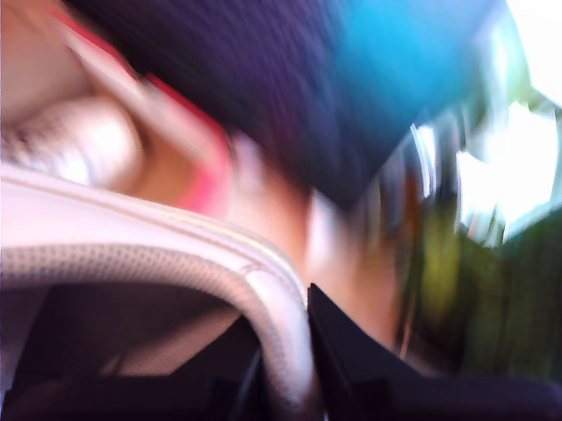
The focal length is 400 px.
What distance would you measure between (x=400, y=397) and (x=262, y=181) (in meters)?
0.470

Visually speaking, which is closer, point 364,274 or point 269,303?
point 269,303

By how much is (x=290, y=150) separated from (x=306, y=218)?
6.29 inches

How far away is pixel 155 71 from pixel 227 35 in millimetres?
109

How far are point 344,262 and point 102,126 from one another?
31.9 cm

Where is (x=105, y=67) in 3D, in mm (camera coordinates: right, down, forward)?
(-178, -141, 396)

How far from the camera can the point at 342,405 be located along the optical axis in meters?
0.086

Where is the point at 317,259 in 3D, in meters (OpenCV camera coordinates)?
(0.038, 0.060, 0.487)

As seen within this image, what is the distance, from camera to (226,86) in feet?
1.173

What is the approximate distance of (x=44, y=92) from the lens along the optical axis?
0.420m

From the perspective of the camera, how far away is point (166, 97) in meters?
0.396

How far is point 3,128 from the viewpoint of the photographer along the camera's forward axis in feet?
1.324

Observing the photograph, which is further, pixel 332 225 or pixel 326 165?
pixel 332 225

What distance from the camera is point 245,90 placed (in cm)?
34.8

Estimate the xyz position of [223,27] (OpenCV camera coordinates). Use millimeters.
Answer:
(-50, -147, 321)

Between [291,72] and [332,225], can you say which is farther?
[332,225]

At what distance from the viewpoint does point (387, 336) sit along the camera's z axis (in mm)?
465

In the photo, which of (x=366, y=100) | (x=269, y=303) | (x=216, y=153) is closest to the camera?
(x=269, y=303)

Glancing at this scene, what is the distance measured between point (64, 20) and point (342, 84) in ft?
0.977

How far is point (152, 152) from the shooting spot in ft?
1.548

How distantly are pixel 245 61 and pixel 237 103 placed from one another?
4.2cm

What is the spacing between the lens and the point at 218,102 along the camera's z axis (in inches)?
14.78

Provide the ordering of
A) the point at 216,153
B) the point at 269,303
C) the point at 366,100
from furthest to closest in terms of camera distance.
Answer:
the point at 216,153 > the point at 366,100 > the point at 269,303
